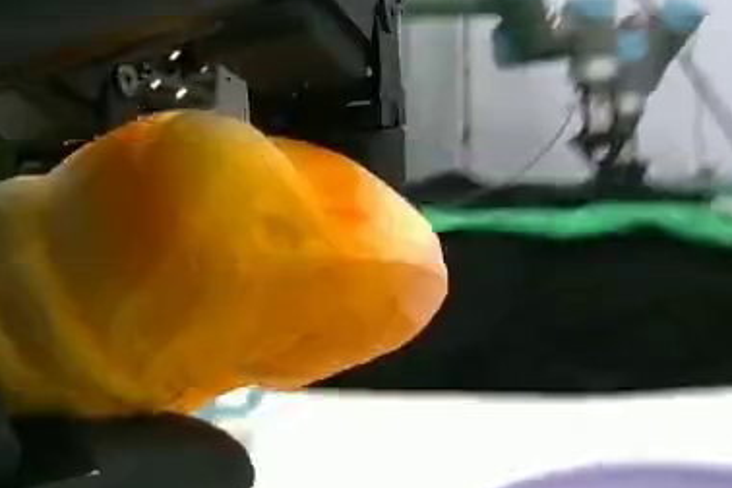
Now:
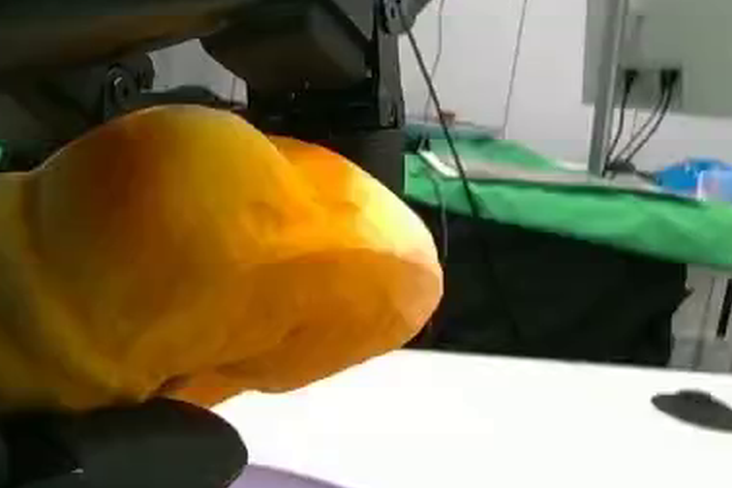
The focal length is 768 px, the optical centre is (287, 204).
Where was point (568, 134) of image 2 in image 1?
out of view
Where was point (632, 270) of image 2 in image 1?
out of view
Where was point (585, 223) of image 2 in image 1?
out of view
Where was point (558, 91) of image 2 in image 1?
out of view
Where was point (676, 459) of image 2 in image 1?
out of view
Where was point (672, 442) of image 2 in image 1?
out of view
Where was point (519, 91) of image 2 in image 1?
out of view
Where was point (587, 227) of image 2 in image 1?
out of view
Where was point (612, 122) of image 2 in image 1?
out of view
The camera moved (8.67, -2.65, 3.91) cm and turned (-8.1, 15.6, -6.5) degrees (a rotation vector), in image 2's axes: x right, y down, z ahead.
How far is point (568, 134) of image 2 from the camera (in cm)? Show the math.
Same point in image 1: out of view, so can't triangulate
Depth ≈ 207.4 cm
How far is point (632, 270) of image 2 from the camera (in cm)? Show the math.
Same point in image 1: out of view, so can't triangulate
Depth ≈ 81.0 cm
